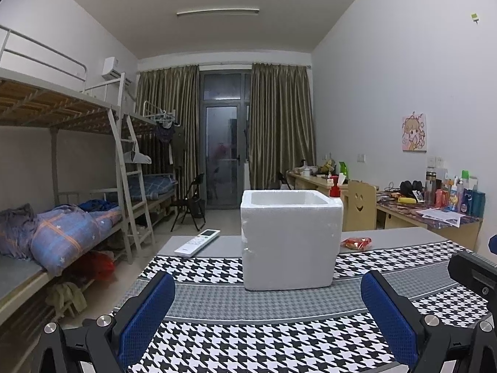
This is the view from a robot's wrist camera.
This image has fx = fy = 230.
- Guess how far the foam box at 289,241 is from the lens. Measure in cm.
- That's 37.8 centimeters.
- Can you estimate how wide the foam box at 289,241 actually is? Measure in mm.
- It's about 175 millimeters across.
